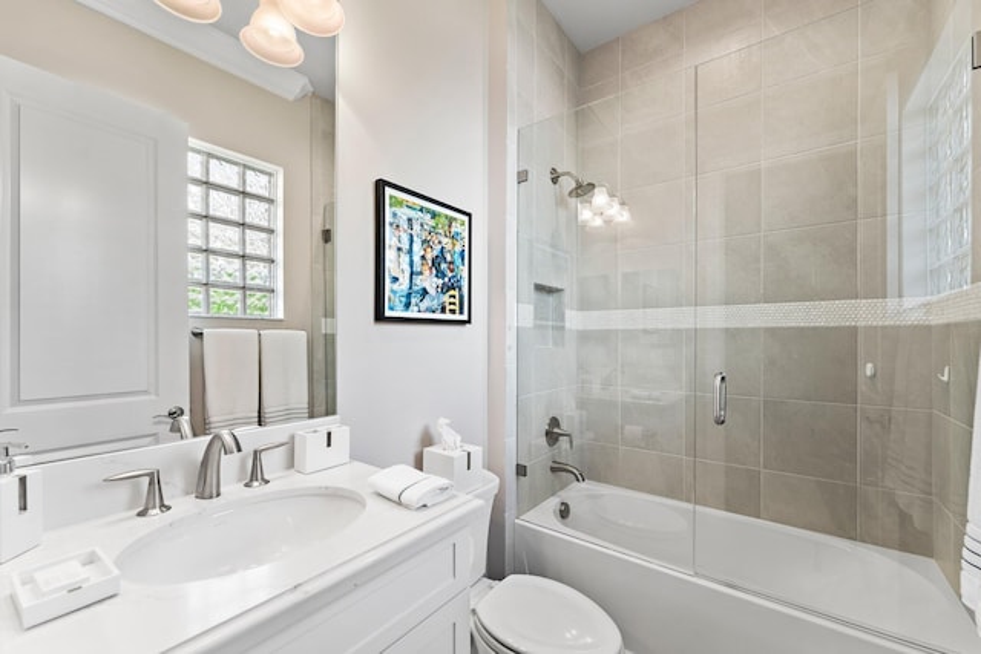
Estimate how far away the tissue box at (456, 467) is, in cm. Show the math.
Opposite edges: (422, 468), (483, 468)
True size: about 21.9 cm
Size in pixels = 483 - 422 = 61 px
Focal length: about 430 px
Depth = focal length * true size / size in pixels = 430 * 21.9 / 61 = 154.4 cm
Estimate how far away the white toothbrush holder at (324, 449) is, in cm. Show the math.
Opposite edges: (292, 449), (350, 449)
True size: about 15.5 cm
Size in pixels = 350 - 292 = 58 px
Depth = focal length * true size / size in pixels = 430 * 15.5 / 58 = 114.9 cm
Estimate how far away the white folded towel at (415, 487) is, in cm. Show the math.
Opposite edges: (372, 475), (444, 499)
True size: about 16.6 cm
Size in pixels = sqrt((444 - 372)^2 + (499 - 475)^2) = 76 px
Depth = focal length * true size / size in pixels = 430 * 16.6 / 76 = 93.9 cm
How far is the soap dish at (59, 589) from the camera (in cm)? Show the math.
Opposite edges: (13, 604), (117, 569)
True size: about 14.3 cm
Size in pixels = sqrt((117 - 13)^2 + (604 - 569)^2) = 110 px
Depth = focal length * true size / size in pixels = 430 * 14.3 / 110 = 55.9 cm
